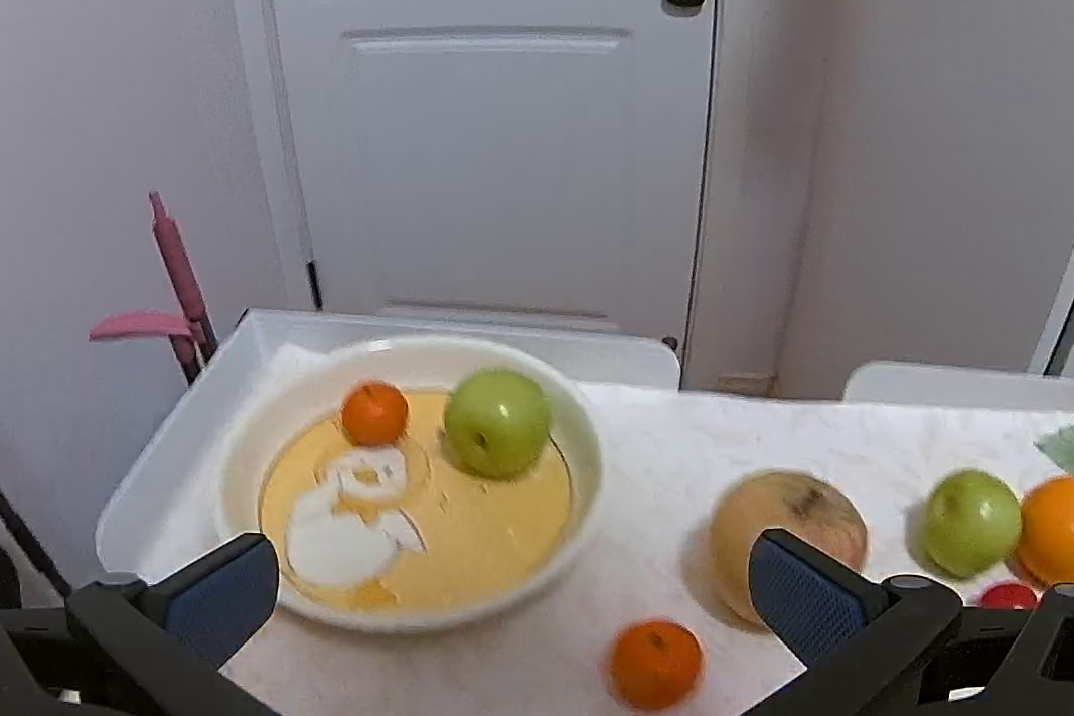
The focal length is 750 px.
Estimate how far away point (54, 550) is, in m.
0.86
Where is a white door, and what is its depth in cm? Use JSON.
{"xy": [493, 23], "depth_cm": 113.9}
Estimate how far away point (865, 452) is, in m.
0.40
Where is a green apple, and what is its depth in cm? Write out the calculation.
Location: (497, 423)
Edge pixels: (498, 367), (498, 481)
Size in pixels = 481 − 367 = 114 px
Real size ≈ 5.8 cm
Distance = focal length × real size / size in pixels = 750 × 5.8 / 114 = 38.2 cm
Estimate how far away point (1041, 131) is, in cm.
44.3
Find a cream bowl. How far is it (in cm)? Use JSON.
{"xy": [575, 526], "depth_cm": 34.4}
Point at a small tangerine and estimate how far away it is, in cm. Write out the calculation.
Location: (374, 415)
Edge pixels: (340, 414), (409, 414)
Size in pixels = 409 − 340 = 69 px
Real size ≈ 3.7 cm
Distance = focal length × real size / size in pixels = 750 × 3.7 / 69 = 40.2 cm
